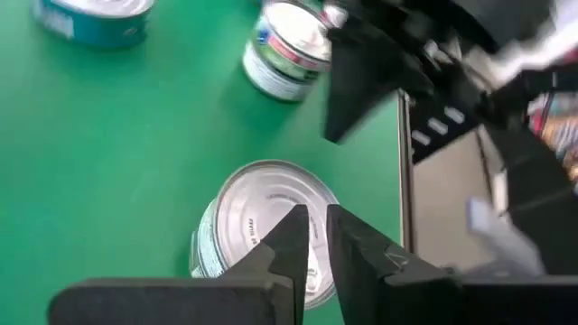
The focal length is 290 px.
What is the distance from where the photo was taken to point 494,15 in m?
0.15

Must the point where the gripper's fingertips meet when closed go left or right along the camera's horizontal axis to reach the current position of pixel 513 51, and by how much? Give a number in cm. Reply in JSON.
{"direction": "right", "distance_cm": 11.3}

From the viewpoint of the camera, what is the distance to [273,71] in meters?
0.28

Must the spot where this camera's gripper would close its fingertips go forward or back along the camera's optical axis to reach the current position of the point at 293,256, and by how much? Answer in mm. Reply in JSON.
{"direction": "back", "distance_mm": 44}

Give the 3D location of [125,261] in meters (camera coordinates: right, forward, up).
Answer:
(-0.098, 0.171, -0.057)

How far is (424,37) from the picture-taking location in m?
0.18

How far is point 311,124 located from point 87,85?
20.1 cm

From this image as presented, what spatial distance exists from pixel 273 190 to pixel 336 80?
96 mm

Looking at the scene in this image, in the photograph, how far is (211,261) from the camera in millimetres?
139

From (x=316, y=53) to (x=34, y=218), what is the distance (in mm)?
237

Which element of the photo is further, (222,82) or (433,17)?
(222,82)

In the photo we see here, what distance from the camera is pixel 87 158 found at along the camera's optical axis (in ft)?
0.62

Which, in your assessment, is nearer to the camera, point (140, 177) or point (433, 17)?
point (433, 17)

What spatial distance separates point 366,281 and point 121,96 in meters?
0.23

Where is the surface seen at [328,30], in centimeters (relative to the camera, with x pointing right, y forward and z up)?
(2.6, 20.5, 9.5)

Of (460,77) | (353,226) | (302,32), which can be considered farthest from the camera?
(302,32)

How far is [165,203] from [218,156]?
0.189ft

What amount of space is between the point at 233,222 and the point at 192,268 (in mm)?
59

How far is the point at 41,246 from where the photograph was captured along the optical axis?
0.16 meters

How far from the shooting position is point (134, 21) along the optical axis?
23.5 cm

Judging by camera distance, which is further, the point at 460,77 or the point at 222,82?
the point at 222,82

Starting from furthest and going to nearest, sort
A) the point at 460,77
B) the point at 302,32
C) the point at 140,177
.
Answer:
1. the point at 302,32
2. the point at 460,77
3. the point at 140,177

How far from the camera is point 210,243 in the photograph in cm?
13.9

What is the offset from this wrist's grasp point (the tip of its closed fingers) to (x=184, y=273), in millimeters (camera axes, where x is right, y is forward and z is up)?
(-77, 74, -49)

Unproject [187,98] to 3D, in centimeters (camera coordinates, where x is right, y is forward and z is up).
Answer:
(-9.0, 25.3, 5.8)

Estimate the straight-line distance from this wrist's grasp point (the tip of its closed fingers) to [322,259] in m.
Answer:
0.06

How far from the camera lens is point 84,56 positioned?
224 mm
